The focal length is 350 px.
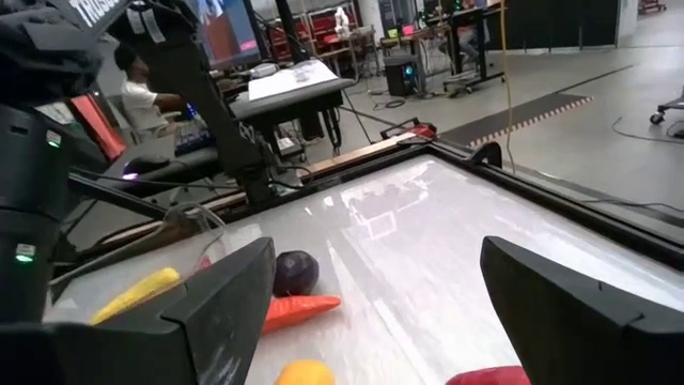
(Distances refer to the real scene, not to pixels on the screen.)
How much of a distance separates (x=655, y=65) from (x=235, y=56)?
201.57 inches

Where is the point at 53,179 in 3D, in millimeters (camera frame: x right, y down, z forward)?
(-141, -8, 166)

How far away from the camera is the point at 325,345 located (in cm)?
34.4

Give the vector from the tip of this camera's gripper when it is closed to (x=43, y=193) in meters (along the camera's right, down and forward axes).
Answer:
(-0.152, -0.020, 0.051)

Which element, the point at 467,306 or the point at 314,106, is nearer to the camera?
the point at 467,306

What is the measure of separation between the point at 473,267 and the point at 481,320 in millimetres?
79

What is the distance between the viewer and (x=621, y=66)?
171.34 inches

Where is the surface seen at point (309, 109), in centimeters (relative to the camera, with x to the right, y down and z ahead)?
(-11.0, -26.9, 107.5)

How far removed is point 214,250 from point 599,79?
198.02 inches

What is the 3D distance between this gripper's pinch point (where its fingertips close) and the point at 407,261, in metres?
0.338

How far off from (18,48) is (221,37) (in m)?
1.101

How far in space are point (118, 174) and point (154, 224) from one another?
0.361 m

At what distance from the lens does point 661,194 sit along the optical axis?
1.957 m

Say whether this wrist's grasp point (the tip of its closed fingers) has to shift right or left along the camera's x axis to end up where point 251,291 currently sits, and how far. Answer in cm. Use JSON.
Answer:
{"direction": "left", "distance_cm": 3.4}

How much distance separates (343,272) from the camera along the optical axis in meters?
0.446

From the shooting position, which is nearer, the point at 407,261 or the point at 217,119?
the point at 407,261

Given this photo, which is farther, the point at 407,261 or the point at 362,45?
the point at 362,45

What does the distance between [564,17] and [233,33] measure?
6181mm

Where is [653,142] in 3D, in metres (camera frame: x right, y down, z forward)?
(2.250, -0.388, 2.486)

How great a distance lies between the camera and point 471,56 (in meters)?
4.988

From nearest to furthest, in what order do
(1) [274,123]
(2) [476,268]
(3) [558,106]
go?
(2) [476,268] → (1) [274,123] → (3) [558,106]

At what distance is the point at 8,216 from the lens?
0.147 meters

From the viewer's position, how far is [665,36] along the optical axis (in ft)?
15.603

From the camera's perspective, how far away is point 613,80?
3.963 m

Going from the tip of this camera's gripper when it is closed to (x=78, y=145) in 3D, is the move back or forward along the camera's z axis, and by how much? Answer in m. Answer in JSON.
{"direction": "forward", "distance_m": 0.083}

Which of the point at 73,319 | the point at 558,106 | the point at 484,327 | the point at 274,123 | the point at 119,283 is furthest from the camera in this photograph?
the point at 558,106

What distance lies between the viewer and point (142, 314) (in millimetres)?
61
